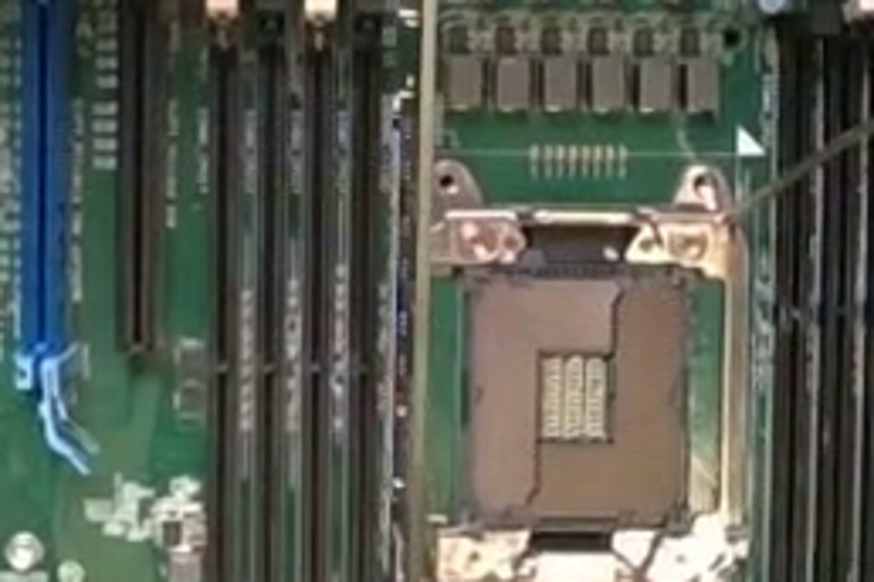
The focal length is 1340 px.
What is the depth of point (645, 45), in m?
0.294
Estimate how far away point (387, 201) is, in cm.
29.4
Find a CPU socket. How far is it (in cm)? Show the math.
Position in the image: (574, 387)
Opposite edges: (462, 395), (743, 395)
Size in pixels = 743 − 462 = 281 px
Real size ≈ 6.3 cm
Distance from the camera = focal length × real size / size in pixels = 1340 × 6.3 / 281 = 30.0 cm
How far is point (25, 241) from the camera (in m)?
0.285
